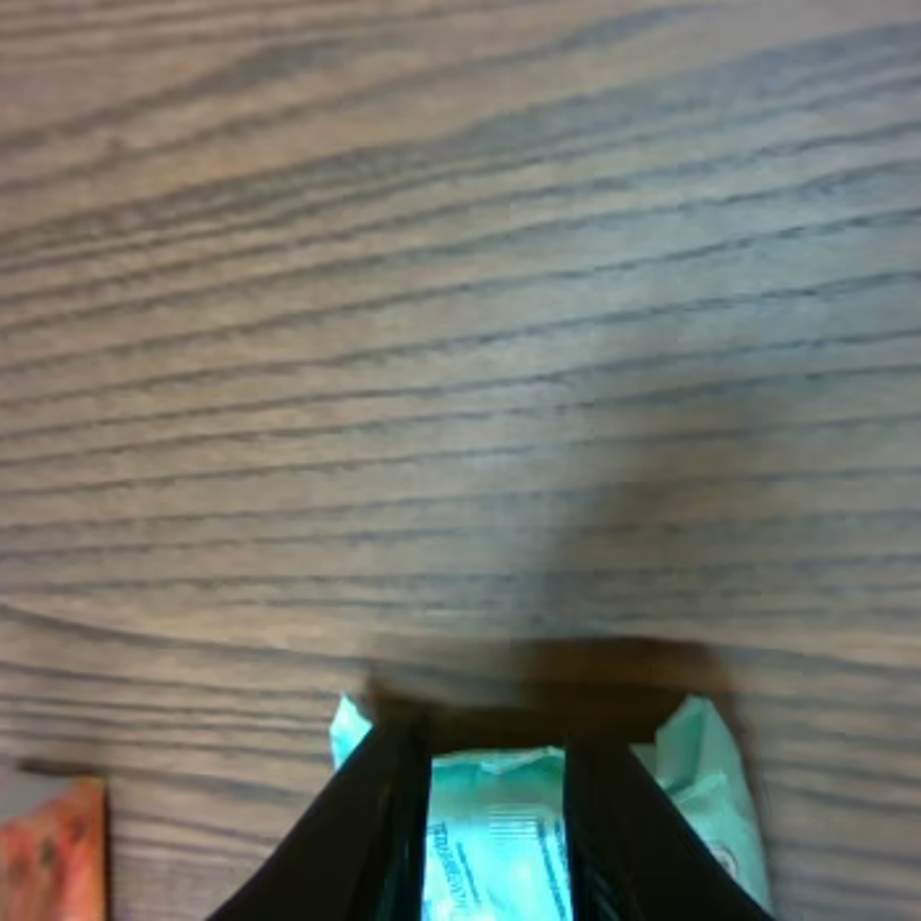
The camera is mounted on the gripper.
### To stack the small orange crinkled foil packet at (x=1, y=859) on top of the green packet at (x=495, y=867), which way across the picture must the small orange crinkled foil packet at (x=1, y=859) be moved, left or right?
right

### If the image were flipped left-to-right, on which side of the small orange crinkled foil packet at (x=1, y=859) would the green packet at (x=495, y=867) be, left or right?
left

